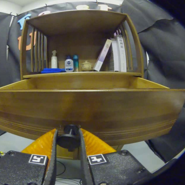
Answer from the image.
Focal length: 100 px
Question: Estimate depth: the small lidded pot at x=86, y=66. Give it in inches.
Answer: Depth: 23 inches.

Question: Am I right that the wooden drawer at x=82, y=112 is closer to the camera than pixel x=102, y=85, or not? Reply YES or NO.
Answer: YES

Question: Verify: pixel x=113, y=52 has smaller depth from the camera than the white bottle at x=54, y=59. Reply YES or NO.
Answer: YES

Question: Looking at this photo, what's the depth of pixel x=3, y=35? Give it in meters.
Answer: Around 0.54 meters.

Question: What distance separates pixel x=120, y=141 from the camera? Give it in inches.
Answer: The camera is 6 inches from pixel x=120, y=141.

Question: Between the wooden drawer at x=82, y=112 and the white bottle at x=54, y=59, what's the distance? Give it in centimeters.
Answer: It comes to 60 centimeters.

